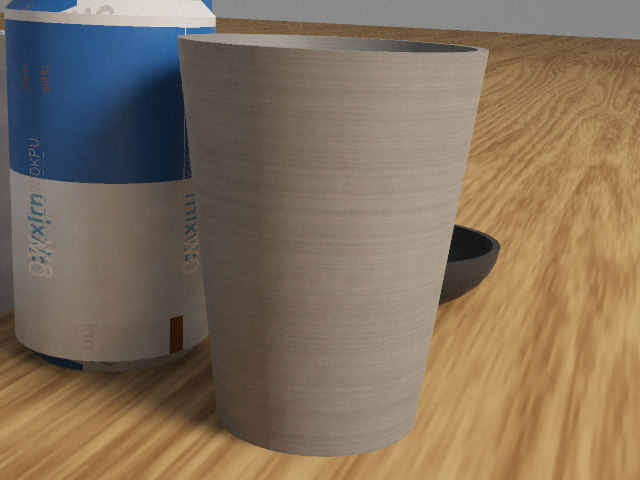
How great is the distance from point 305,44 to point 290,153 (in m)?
0.081

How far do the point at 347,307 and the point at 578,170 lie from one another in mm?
554

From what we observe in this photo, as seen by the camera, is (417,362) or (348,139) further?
(417,362)

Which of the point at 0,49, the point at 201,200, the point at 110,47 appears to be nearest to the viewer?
the point at 201,200

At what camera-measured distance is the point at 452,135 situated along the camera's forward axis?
0.252 meters

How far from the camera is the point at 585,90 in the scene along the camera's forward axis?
5.011 ft

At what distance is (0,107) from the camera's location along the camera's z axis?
0.360 metres

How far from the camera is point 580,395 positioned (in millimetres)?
320

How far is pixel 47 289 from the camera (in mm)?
312

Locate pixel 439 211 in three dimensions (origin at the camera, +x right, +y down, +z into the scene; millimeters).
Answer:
(32, -8, 259)

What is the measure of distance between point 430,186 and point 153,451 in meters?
0.105

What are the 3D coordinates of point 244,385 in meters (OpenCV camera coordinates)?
(-0.021, 0.040, 0.270)

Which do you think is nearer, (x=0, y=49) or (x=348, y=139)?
(x=348, y=139)

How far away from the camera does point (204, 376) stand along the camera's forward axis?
12.68 inches

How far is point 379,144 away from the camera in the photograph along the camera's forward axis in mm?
240

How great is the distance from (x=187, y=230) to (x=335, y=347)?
0.084m

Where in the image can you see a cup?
(324, 226)

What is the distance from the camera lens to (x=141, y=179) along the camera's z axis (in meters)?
0.304
